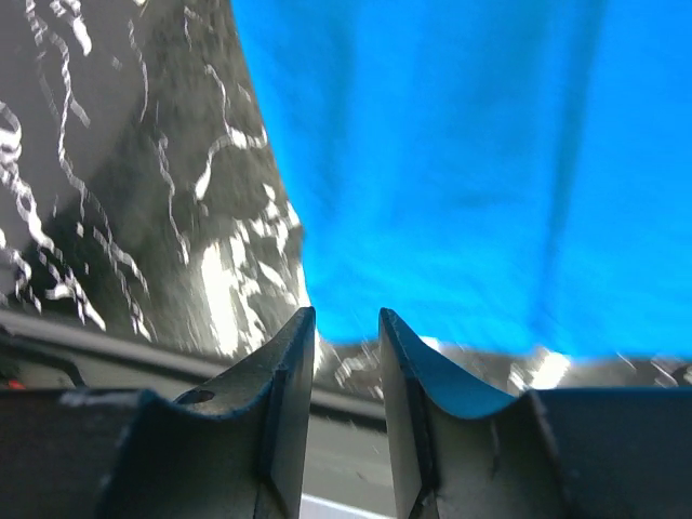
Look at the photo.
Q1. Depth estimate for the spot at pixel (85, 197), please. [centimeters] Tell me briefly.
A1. Close to 21.3 cm.

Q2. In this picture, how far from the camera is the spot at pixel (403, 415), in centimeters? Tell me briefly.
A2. Approximately 8.5 cm.

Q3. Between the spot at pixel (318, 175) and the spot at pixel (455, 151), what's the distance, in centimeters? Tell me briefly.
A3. Just about 5.3 cm.

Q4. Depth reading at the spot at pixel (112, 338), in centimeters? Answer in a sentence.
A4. The spot at pixel (112, 338) sits about 28.8 cm away.

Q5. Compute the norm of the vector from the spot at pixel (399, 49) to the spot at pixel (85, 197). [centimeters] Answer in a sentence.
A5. It's about 17.2 cm.

